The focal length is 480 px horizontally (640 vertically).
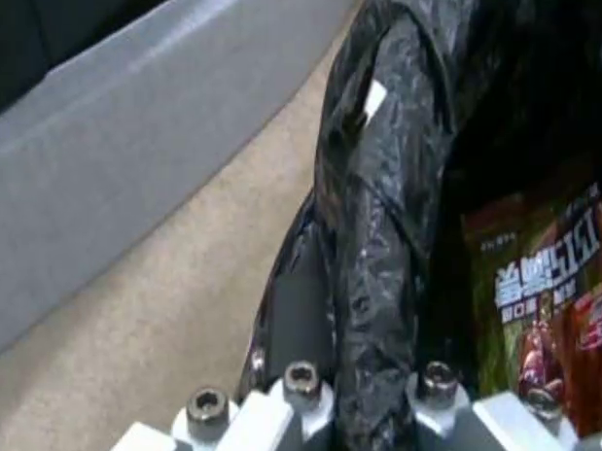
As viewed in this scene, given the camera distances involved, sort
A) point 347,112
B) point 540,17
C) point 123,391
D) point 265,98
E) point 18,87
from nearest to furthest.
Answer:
point 347,112 → point 540,17 → point 18,87 → point 123,391 → point 265,98

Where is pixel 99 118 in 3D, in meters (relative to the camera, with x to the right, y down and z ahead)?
(-0.200, -0.080, 0.473)

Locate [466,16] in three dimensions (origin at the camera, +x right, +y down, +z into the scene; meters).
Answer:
(0.046, -0.044, 0.136)

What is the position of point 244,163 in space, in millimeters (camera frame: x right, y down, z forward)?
(-79, -64, 667)

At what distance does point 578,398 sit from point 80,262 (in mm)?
491

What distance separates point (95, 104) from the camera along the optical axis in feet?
1.52

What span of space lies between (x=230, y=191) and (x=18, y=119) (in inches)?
10.61

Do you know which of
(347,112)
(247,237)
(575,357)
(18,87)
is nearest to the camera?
(347,112)

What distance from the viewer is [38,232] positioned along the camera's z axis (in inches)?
18.46

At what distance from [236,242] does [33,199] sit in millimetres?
230

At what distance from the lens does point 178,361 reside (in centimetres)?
50.5

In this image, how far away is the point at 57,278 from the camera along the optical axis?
1.674 ft

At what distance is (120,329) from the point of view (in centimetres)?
52.2

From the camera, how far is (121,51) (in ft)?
1.60

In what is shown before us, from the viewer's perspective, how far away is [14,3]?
39.8 cm

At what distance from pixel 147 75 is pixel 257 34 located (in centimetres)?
16.5

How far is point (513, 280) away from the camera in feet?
0.74

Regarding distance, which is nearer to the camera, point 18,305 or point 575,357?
point 575,357

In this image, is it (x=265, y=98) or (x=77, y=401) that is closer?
(x=77, y=401)

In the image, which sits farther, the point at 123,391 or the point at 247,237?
the point at 247,237

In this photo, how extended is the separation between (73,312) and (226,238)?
0.19 metres

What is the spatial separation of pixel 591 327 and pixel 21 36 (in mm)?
451

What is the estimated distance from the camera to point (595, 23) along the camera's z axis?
182 millimetres
